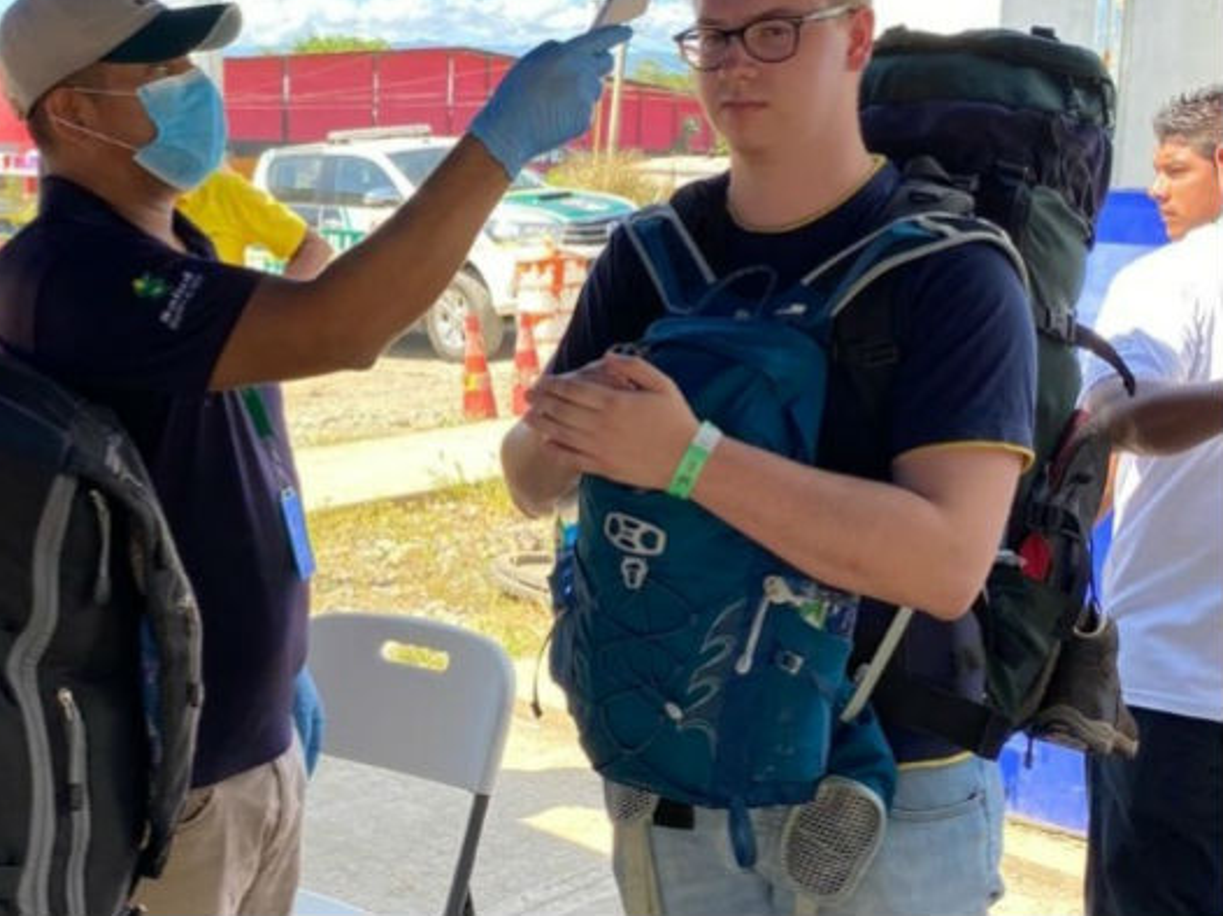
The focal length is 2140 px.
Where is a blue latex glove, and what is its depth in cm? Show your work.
Position in the image: (547, 96)
Edge pixels: (491, 152), (626, 26)
Size in pixels = √((626 − 491)² + (152 − 26)²) = 185 px
Actual size ≈ 17.6 cm
Depth = focal length × actual size / size in pixels = 2140 × 17.6 / 185 = 203.6 cm
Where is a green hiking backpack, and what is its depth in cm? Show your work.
Position in the image: (1045, 210)
Edge pixels: (989, 36), (1031, 733)
Size in pixels = √((1031 − 989)² + (733 − 36)²) = 698 px
Actual size ≈ 62.8 cm
Depth = focal length × actual size / size in pixels = 2140 × 62.8 / 698 = 192.5 cm
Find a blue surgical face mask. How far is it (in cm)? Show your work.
Position in the image: (175, 129)
Edge pixels: (75, 89), (222, 154)
Size in pixels = √((222 − 75)² + (154 − 89)²) = 161 px
Actual size ≈ 16.4 cm
Depth = focal length × actual size / size in pixels = 2140 × 16.4 / 161 = 218.0 cm
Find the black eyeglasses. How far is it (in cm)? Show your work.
Position in the image: (749, 38)
Edge pixels: (680, 54), (854, 10)
Size in pixels = √((854 − 680)² + (54 − 10)²) = 179 px
Actual size ≈ 15.9 cm
Depth = focal length × actual size / size in pixels = 2140 × 15.9 / 179 = 190.1 cm
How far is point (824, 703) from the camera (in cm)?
181.4
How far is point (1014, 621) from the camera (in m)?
1.895
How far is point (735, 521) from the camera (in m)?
1.781
